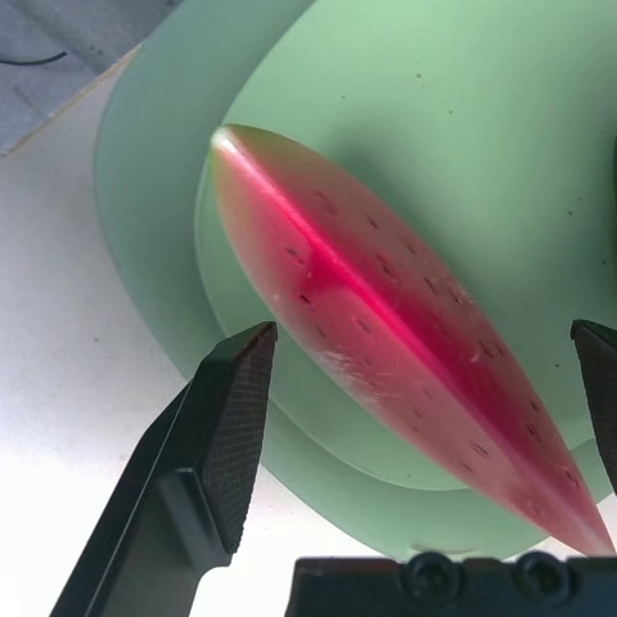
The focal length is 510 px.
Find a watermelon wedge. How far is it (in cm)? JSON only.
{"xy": [369, 301], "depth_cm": 9.9}
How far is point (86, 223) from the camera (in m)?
0.145
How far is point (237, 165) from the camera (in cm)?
9.7
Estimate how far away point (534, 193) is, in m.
0.166
